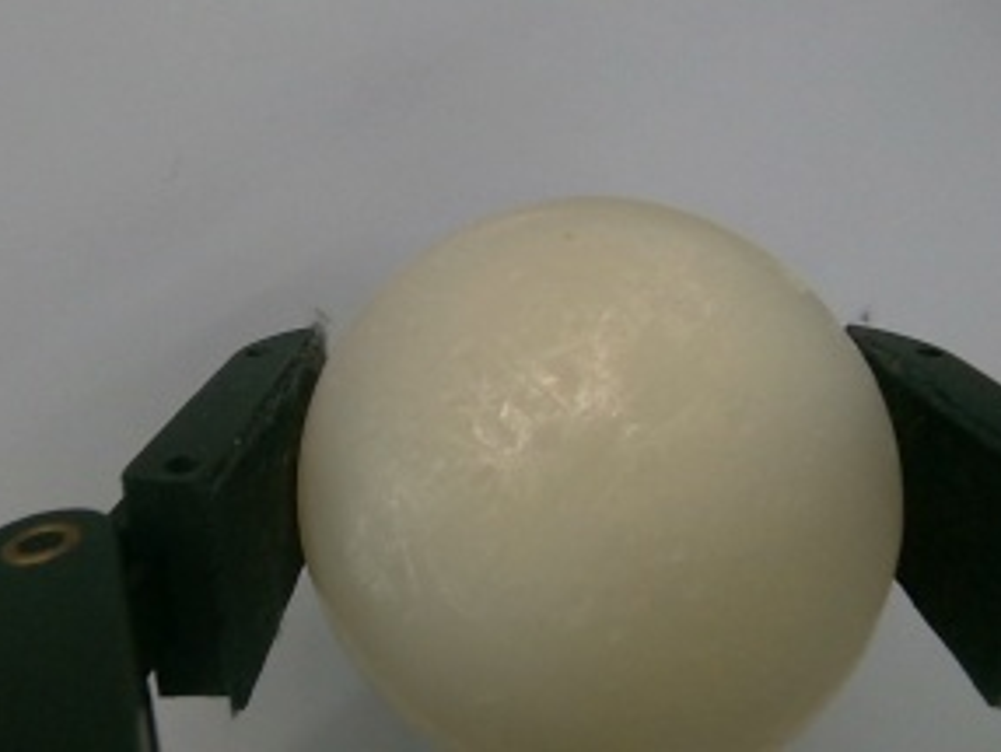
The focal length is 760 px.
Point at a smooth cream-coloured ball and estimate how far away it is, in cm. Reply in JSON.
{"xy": [600, 491], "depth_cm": 6.9}
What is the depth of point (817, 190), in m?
0.174
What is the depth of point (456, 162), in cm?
17.6
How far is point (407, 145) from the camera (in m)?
0.178
